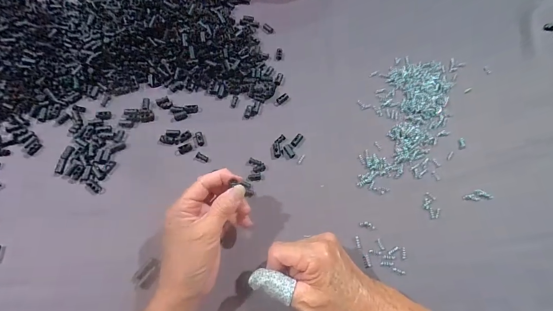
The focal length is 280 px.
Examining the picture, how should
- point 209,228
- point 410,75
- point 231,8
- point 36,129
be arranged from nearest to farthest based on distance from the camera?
point 209,228 < point 36,129 < point 410,75 < point 231,8

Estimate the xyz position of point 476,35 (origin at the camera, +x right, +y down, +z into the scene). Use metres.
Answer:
(0.344, -0.206, 0.480)

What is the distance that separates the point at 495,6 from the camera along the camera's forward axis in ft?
1.666

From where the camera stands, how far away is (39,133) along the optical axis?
38.4 centimetres

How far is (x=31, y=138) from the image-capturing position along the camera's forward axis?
0.378 meters

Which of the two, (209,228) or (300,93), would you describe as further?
(300,93)

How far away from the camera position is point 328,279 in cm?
25.0

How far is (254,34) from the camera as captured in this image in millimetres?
472

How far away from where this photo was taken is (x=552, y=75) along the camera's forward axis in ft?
1.524

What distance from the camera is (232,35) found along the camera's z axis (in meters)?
0.448

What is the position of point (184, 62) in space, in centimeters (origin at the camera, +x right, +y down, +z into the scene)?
(-13.8, -14.0, 42.0)

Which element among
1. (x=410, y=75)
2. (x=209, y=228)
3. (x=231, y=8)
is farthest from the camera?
(x=231, y=8)

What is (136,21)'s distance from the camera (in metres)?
0.417

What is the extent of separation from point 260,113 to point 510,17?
0.502 meters

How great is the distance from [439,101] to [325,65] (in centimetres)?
18.0

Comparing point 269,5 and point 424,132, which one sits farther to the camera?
point 269,5

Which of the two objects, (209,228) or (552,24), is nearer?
(209,228)

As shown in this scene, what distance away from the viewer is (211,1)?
486 millimetres

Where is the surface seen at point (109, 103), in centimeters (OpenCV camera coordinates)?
(-24.3, -7.5, 40.8)

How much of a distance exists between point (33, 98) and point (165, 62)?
7.39 inches

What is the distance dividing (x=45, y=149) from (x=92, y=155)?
0.225 ft

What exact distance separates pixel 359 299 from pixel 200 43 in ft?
1.274

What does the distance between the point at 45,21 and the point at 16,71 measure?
105 mm
